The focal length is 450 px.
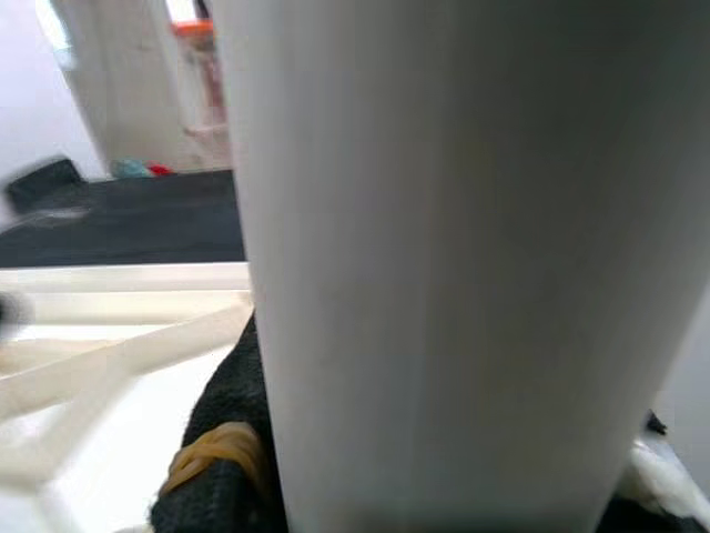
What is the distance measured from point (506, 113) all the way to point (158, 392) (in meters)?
0.38

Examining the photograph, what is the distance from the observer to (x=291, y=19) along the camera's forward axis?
0.05 m

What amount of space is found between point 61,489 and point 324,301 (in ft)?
1.07

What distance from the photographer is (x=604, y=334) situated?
2.01 inches

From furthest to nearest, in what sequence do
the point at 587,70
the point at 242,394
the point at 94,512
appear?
the point at 94,512 > the point at 242,394 > the point at 587,70

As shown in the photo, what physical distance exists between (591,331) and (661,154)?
0.78 inches

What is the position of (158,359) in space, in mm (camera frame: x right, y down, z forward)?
(-168, 83, 386)

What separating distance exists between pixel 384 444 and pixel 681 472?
0.04 meters

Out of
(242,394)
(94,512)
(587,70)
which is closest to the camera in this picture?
(587,70)

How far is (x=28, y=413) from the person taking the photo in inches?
13.48

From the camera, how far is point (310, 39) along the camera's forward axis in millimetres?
46

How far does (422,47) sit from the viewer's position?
0.141ft

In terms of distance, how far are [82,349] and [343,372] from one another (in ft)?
1.37

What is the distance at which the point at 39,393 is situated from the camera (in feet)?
1.16

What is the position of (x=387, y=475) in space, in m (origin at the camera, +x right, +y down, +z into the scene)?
(0.005, 0.029, 0.061)

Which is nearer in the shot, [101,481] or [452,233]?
[452,233]

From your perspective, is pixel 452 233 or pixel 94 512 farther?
pixel 94 512

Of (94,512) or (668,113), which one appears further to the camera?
(94,512)

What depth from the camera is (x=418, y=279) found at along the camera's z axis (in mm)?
49

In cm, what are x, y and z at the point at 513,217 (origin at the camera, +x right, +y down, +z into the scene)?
(1.6, -0.5, 4.6)

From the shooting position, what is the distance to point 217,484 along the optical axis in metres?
0.06

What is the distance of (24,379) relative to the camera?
35.5 centimetres
